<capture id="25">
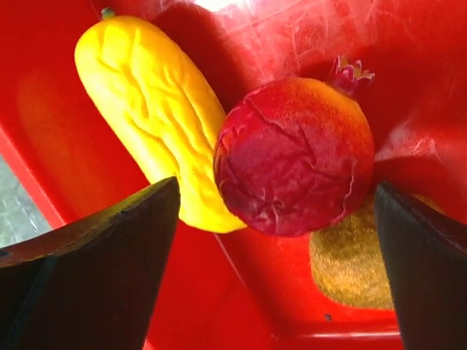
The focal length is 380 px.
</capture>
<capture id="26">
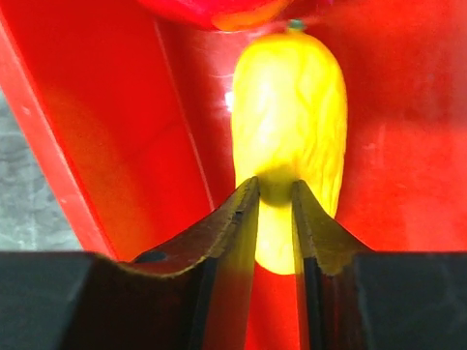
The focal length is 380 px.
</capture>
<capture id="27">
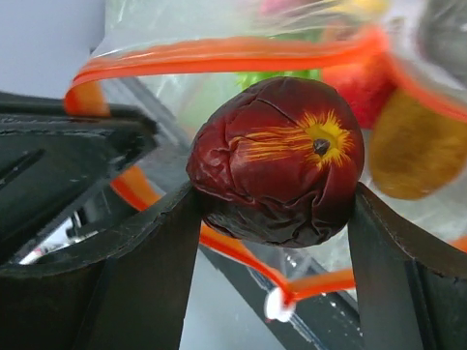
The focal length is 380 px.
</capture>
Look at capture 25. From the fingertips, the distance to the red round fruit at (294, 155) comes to 0.02m.
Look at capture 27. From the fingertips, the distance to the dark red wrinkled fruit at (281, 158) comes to 0.03m.
